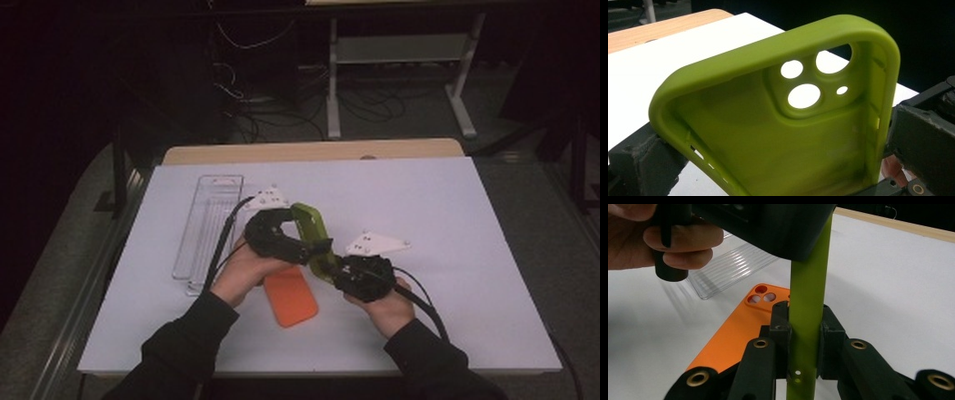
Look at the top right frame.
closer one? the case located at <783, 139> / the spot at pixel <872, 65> spot at pixel <872, 65>
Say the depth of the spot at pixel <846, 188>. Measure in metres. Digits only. 0.128
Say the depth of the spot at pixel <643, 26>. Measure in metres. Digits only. 0.405
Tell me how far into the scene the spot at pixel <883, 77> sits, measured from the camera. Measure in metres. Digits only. 0.067
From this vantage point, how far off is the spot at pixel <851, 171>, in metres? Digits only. 0.110
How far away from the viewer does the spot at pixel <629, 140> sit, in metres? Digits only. 0.059
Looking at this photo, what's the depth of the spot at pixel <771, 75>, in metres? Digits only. 0.070
